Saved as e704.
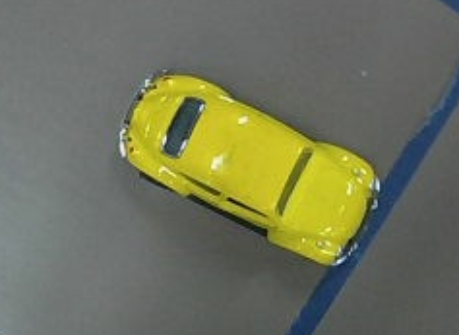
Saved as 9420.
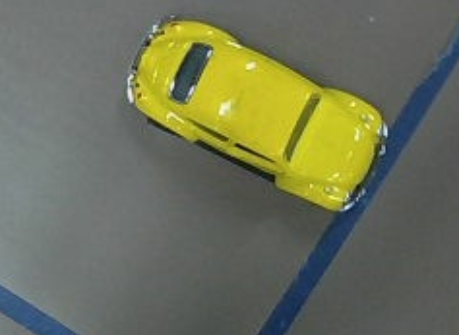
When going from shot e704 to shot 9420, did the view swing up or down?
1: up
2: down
2: down
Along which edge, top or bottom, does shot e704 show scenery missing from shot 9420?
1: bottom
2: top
2: top
